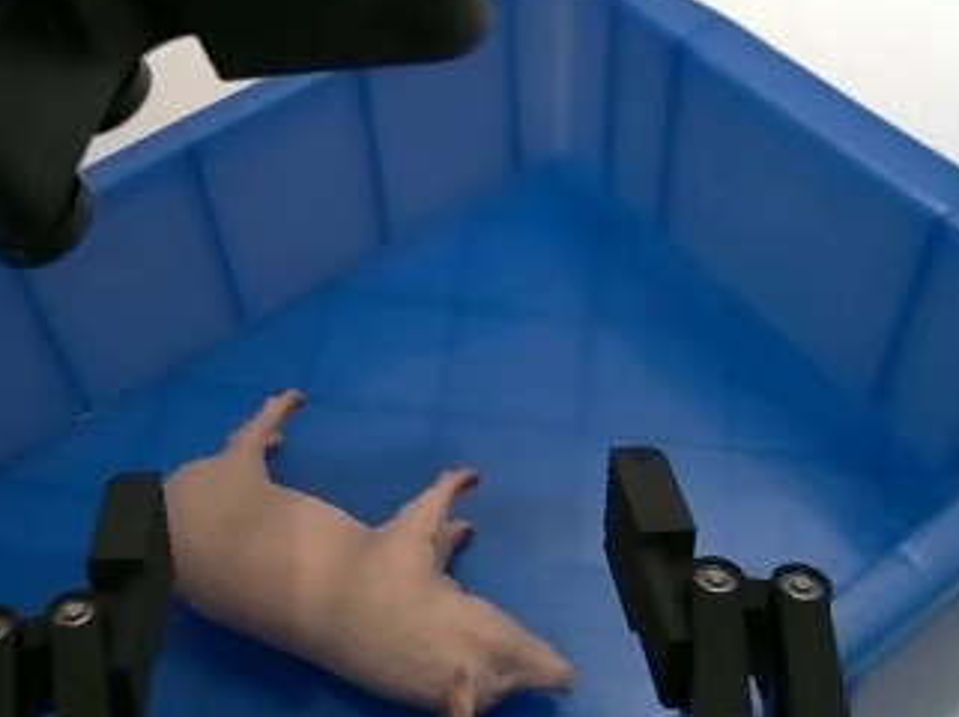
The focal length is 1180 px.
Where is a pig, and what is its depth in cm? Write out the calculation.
Location: (276, 563)
Opposite edges: (187, 466), (567, 661)
Apparent size = √((567 - 187)² + (661 - 466)²) = 427 px
Real size ≈ 9.0 cm
Distance = focal length · real size / apparent size = 1180 · 9.0 / 427 = 24.9 cm
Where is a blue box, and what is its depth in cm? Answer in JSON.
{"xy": [613, 228], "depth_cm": 32.9}
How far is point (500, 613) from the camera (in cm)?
23.5
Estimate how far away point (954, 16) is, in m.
0.38
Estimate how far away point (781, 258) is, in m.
0.28
